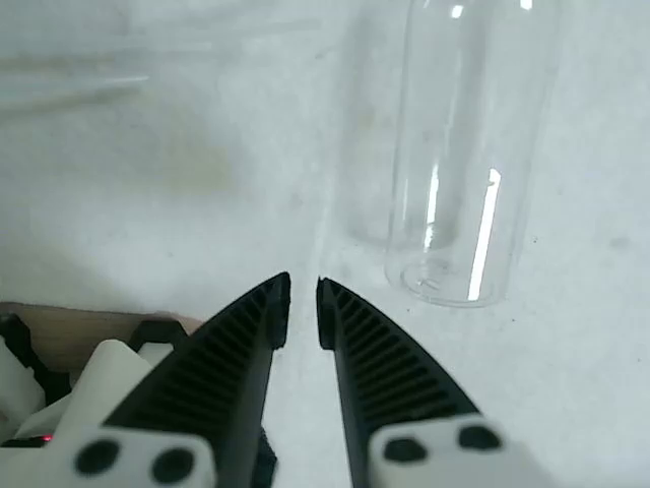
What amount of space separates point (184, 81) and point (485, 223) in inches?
4.51

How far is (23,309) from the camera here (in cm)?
16.5

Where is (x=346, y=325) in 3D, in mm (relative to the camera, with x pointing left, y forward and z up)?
(-3, 113, -20)

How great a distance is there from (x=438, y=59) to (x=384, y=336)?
9.2cm

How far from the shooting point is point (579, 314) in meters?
0.19

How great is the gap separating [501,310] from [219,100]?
0.13 m

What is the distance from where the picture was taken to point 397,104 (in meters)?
0.15

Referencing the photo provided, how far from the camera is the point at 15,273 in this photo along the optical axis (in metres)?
0.16

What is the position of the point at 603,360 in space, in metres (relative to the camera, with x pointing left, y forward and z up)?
(-0.118, 0.203, -0.051)

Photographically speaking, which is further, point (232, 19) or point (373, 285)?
point (373, 285)

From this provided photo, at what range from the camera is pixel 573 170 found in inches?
6.59

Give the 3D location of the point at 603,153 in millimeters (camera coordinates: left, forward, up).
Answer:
(-97, 166, 33)

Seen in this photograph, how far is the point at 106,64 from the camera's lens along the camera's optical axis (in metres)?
0.14

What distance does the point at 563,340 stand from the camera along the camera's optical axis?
0.20 metres

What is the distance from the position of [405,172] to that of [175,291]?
94mm

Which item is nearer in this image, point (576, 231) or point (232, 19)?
point (232, 19)

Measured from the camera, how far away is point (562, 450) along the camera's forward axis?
0.22 meters

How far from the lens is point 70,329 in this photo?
0.17 metres

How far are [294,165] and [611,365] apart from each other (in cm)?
16.7

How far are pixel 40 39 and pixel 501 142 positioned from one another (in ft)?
0.48
